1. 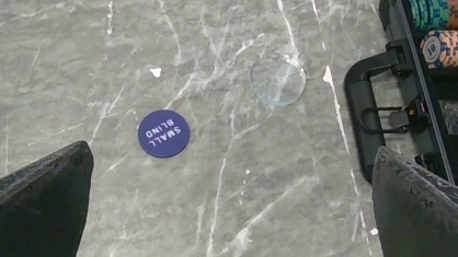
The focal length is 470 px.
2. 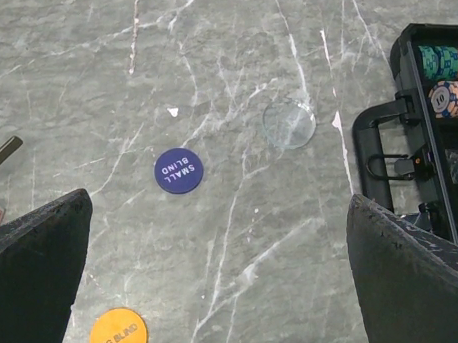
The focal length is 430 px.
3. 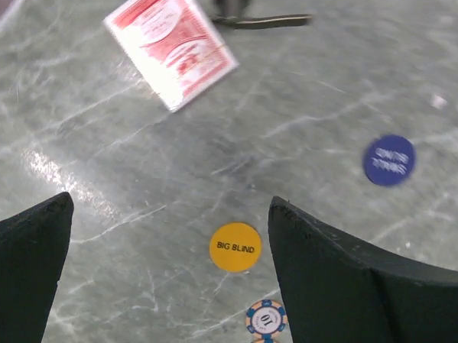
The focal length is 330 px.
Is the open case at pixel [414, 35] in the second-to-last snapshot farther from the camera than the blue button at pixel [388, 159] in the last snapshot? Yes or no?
Yes

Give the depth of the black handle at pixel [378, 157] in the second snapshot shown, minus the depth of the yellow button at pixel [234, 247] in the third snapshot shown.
13.3cm

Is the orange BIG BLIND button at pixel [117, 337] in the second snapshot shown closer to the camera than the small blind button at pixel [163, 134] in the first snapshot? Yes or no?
Yes

